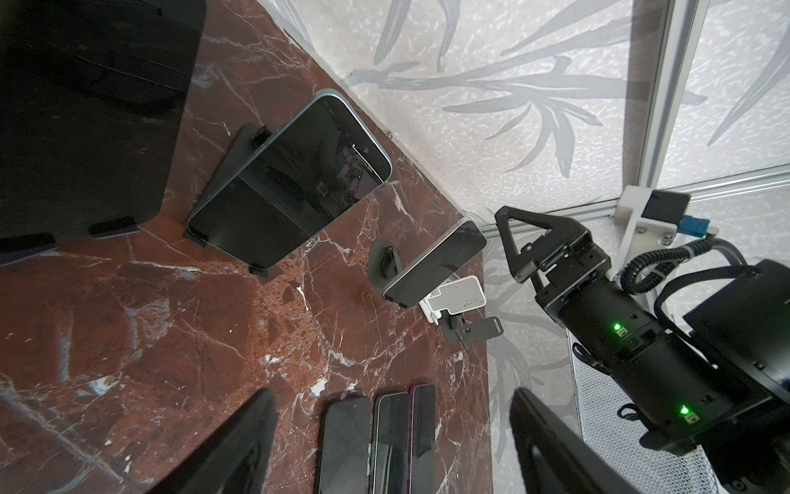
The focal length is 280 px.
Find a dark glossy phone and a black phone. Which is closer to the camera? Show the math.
Dark glossy phone: at (319, 165), depth ≈ 18.8 cm
Black phone: at (462, 241), depth ≈ 35.0 cm
Comparison: 18.8 < 35.0
Closer: dark glossy phone
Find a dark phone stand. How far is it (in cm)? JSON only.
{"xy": [253, 134], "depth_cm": 26.8}
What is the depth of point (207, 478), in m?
0.06
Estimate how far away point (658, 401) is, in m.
0.20
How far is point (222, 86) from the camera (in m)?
0.26
